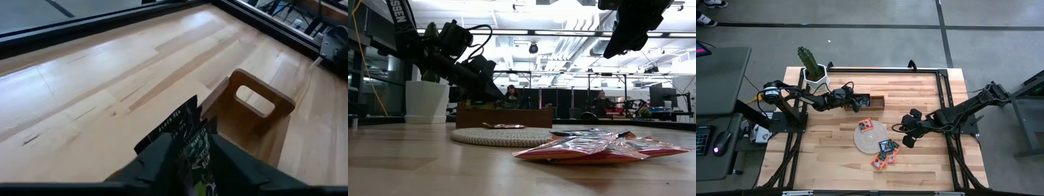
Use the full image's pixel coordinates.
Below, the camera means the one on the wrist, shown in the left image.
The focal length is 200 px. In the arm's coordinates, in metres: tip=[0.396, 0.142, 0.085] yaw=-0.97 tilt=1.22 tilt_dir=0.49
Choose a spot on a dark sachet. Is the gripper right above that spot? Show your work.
Dark sachet: at (184, 135)
Where the gripper would land: (188, 155)
Gap right in the picture ≈ -0.003 m
Gap up in the picture ≈ 0.011 m
Picture right, in the arm's axes = (cos(yaw), sin(yaw)) = (cos(-0.97), sin(-0.97)) = (0.565, -0.825)
Picture up, in the arm's axes = (-sin(yaw), cos(yaw)) = (0.825, 0.565)
Move = gap right · picture right + gap up · picture up = -0.003 · (0.565, -0.825) + 0.011 · (0.825, 0.565) = (0.007, 0.009) m
Target = tip + move = (0.396, 0.142) + (0.007, 0.009) = (0.403, 0.151) m
Length of the move = √(0.007² + 0.009²) = 0.011 m
Lined up (within 0.02 m)? 0.011 < 0.02, so yes
